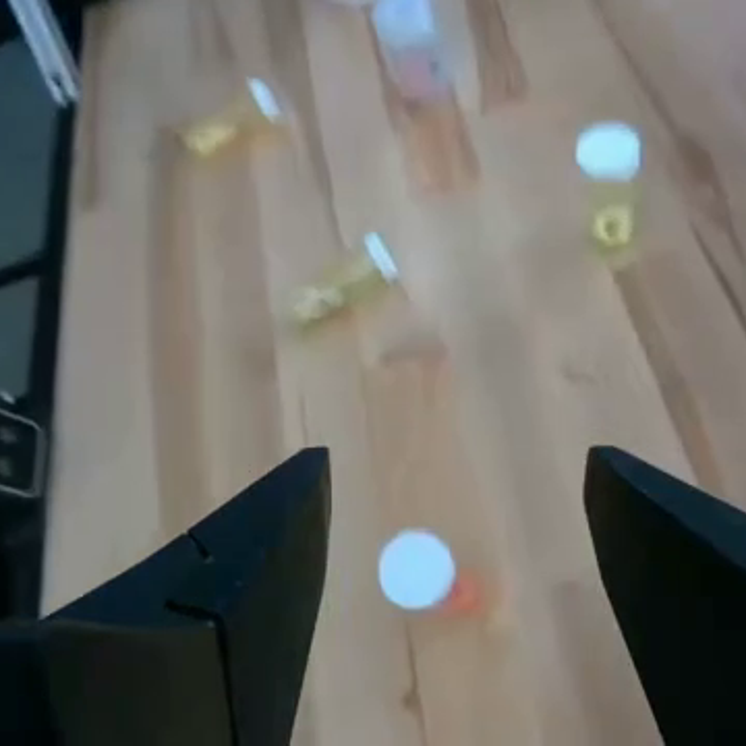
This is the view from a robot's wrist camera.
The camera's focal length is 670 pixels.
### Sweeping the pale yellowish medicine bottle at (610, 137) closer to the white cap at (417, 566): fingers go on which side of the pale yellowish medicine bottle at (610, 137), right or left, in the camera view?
Right.

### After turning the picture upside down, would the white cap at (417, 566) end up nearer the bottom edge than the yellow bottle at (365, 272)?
No.

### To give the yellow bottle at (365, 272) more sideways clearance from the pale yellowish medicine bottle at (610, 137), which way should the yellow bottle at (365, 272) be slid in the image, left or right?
Left.

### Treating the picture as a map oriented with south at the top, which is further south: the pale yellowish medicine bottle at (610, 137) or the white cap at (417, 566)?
The pale yellowish medicine bottle.

